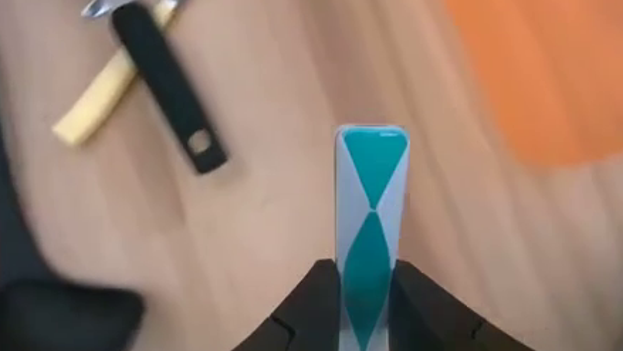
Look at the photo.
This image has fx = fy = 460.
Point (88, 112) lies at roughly 0.298 m from the camera.
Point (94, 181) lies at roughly 0.303 m from the camera.
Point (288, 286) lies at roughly 0.287 m from the camera.
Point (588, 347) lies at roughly 0.272 m from the camera.
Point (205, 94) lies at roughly 0.308 m from the camera.
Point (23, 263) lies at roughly 0.287 m from the camera.
